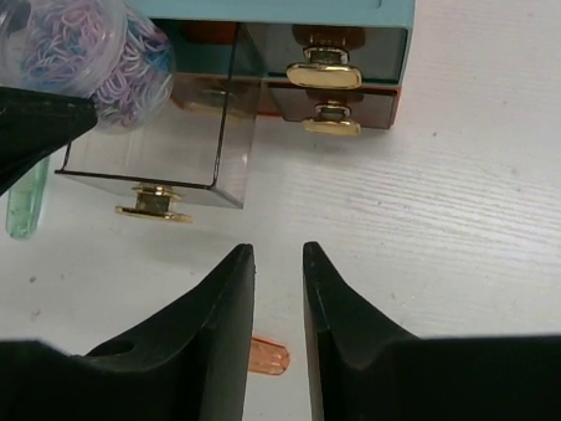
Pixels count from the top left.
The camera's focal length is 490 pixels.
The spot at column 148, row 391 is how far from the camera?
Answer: 56 millimeters
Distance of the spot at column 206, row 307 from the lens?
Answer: 96 millimeters
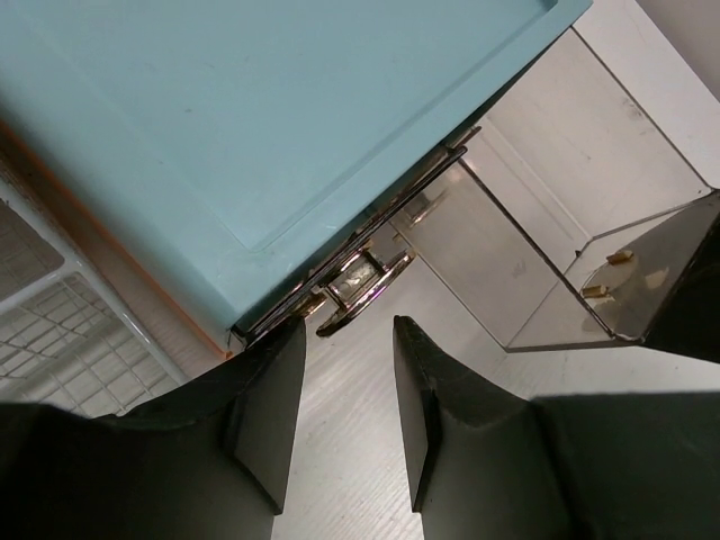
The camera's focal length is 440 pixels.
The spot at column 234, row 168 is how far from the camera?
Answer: 98 millimeters
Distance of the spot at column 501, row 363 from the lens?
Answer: 273 millimeters
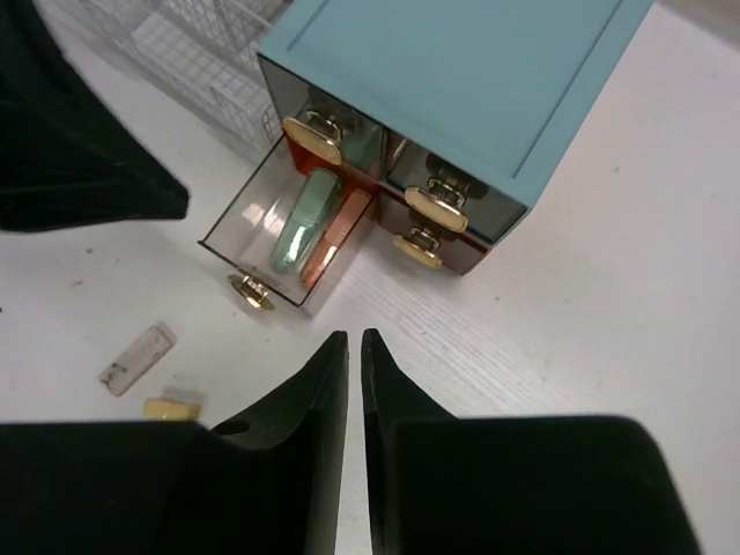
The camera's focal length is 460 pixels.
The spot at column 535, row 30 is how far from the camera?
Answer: 240 millimeters
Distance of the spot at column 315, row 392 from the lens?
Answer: 92 millimeters
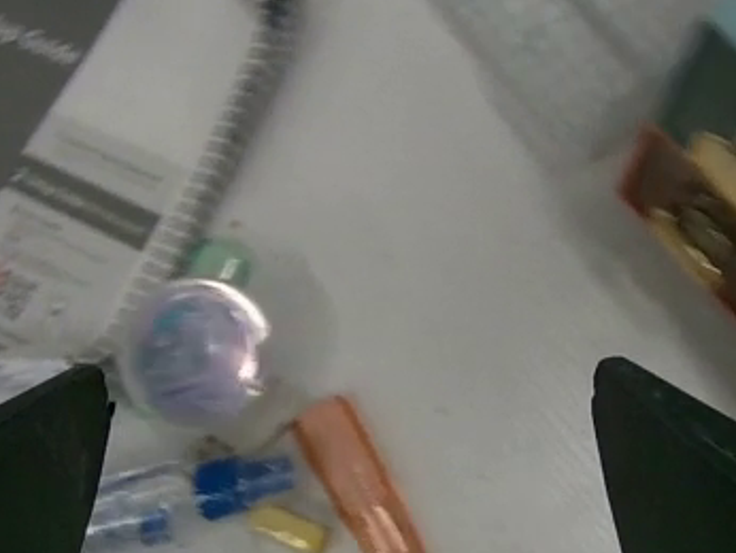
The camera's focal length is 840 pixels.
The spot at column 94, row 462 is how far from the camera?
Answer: 144 millimeters
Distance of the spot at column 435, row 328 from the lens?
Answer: 372 millimeters
